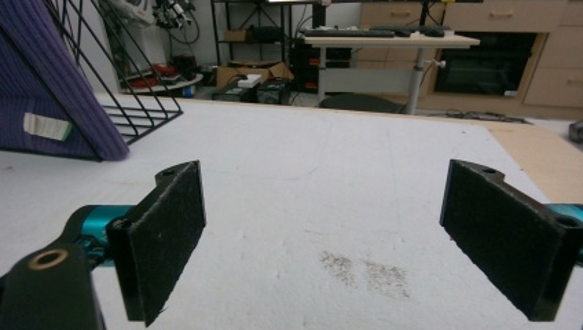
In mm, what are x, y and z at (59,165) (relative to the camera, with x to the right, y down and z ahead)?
(-234, 1, 299)

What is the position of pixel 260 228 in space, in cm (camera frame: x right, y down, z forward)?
(-2.2, 4.7, 21.5)

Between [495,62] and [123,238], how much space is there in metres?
2.818

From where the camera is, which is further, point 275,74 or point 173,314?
point 275,74

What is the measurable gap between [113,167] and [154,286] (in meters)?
0.270

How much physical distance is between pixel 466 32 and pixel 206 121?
7.914 ft

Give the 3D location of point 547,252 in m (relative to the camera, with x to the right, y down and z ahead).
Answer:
(0.056, 0.019, 0.065)

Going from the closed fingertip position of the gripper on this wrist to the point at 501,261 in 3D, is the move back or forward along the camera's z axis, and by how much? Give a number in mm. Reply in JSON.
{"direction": "back", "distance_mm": 33}

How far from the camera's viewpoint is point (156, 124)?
0.398 meters

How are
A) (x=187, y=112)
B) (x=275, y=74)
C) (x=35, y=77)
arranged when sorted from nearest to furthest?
(x=35, y=77)
(x=187, y=112)
(x=275, y=74)

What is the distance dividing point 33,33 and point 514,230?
0.339 m

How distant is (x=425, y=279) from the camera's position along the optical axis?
0.174m

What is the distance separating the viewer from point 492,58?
2.246m

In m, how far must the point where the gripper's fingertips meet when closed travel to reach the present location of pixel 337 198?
0.141

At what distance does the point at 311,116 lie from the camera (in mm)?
426

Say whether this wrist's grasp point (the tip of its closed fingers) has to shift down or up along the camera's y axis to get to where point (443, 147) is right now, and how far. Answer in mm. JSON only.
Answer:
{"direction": "up", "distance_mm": 25}

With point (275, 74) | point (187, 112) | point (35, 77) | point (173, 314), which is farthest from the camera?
point (275, 74)

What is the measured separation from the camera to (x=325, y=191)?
25.6 centimetres

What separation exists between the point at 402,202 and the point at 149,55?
3082 millimetres

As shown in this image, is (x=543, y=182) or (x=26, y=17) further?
(x=543, y=182)

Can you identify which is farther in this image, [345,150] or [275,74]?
[275,74]

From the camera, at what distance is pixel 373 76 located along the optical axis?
6.093 ft

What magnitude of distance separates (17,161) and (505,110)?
286.6cm

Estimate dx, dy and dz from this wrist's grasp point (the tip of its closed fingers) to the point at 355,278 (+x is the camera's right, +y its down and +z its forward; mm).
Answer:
(29, 61, 63)

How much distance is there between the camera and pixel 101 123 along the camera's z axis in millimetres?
288

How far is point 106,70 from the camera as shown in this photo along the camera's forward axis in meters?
2.154

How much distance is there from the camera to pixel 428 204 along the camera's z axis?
24.0 centimetres
